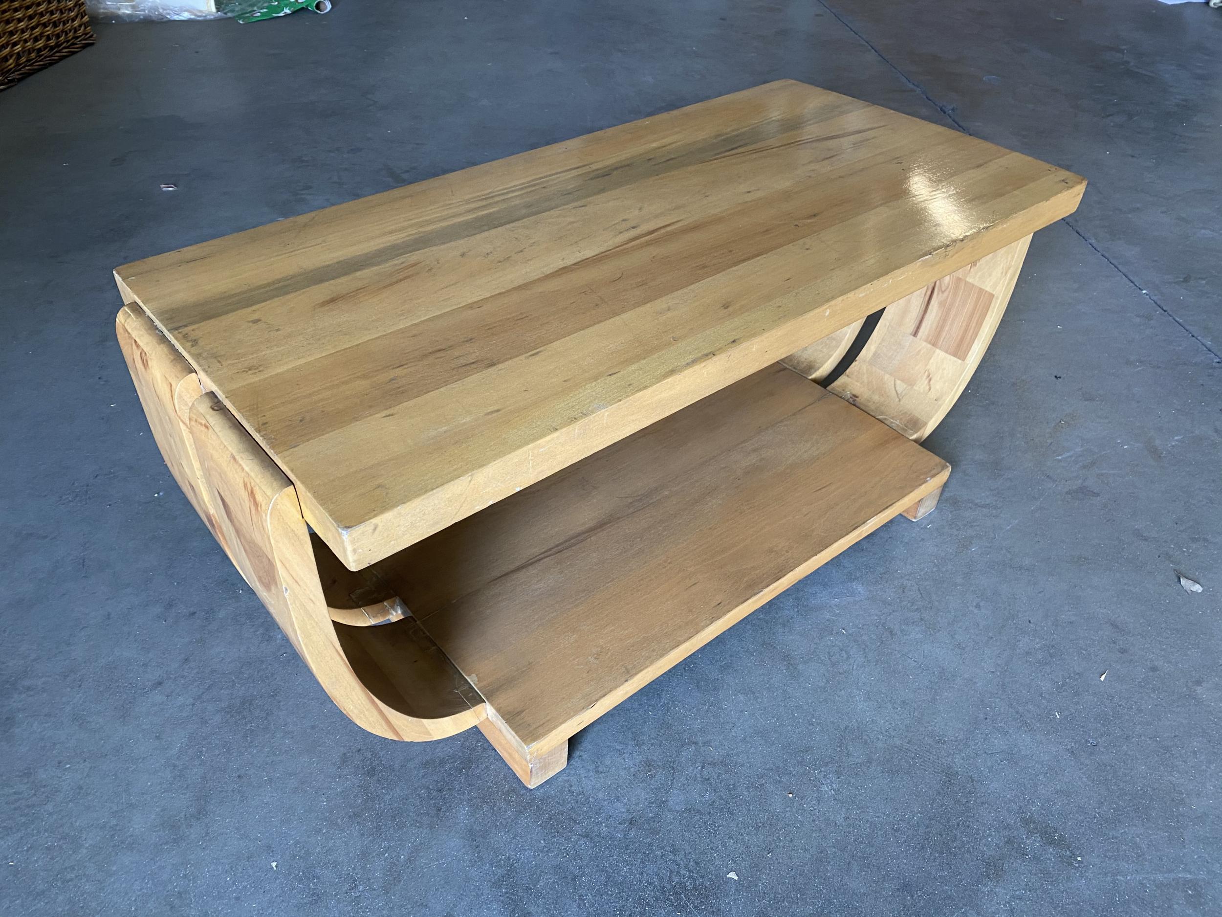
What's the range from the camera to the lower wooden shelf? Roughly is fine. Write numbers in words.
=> one hundred thirty-six centimetres
